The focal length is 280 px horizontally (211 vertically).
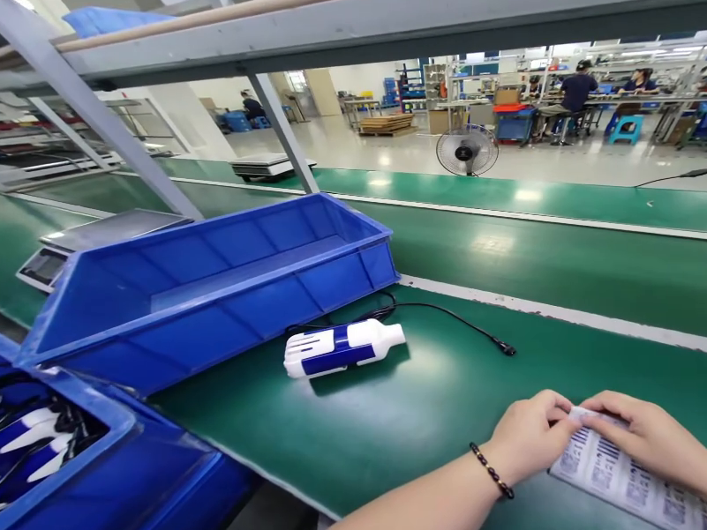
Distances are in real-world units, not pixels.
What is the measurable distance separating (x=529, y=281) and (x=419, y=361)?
0.692m

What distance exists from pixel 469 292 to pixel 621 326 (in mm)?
280

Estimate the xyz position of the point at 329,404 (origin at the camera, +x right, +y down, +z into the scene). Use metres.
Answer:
(-0.027, 0.272, 0.452)

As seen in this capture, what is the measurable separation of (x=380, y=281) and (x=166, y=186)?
66.0 cm

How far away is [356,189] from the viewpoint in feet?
19.164

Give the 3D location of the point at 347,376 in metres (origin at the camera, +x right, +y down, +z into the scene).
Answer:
(-0.002, 0.234, 0.477)

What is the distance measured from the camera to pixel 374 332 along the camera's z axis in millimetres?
444

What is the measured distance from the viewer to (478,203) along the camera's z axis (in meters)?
4.263

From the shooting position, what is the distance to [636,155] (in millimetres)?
3335

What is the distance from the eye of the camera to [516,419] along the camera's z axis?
0.282 meters

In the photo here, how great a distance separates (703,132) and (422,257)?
15.005ft

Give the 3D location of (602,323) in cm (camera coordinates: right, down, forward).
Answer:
(43.4, 14.3, 39.4)

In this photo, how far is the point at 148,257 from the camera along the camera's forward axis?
753 millimetres

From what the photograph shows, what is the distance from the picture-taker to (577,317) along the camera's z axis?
0.418 metres

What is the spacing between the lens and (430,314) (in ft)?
1.702

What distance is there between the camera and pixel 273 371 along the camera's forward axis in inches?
21.74
